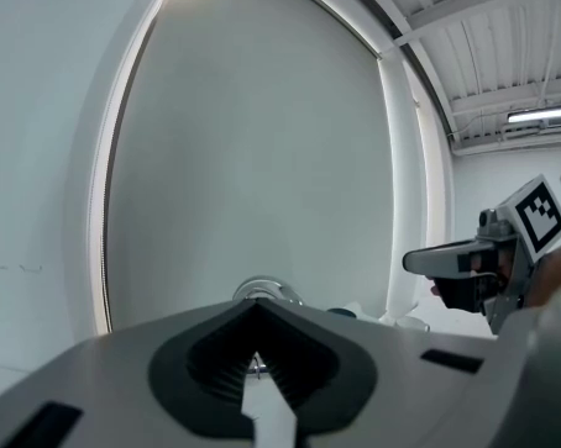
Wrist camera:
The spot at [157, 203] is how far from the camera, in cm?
Around 34.9 centimeters

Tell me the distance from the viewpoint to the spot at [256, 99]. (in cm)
Around 49.2 centimeters

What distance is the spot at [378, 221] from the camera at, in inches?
Around 40.6 inches

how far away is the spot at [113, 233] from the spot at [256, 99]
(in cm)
Around 52.9 centimeters

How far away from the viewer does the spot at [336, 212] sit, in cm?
Around 75.3 centimeters

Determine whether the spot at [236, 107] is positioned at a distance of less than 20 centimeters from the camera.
Nope

